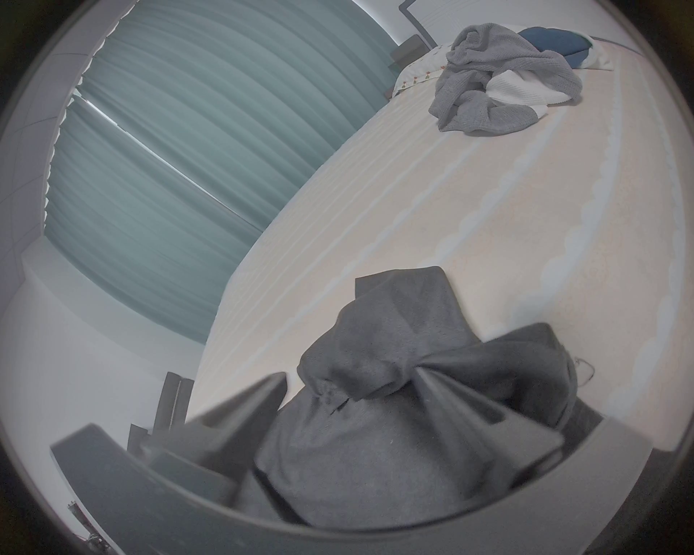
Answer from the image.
Q: How far is the point at (x=427, y=287) from me, looking through this camera? Answer in mm. Leave out the unit.
A: 116
Q: How far is the point at (x=321, y=176) from me, looking through this camera? Answer in mm. Leave out the unit.
A: 683
Q: How far is the point at (x=433, y=119) from me, looking through this camera? Answer in mm. Leave out the unit.
A: 281
Q: How far is the point at (x=458, y=394) from me, looking through this camera? Answer in mm. Leave out the unit.
A: 67
Q: How far is the point at (x=239, y=326) from me, looking through this camera? Answer in mm. Leave out the unit.
A: 423
Q: How far is the point at (x=381, y=250) from me, looking through this camera? Answer in mm. Leave out the unit.
A: 195
Q: How far is it from the point at (x=427, y=287) over to the point at (x=442, y=297)? Answer in mm. Leave out the unit.
A: 11
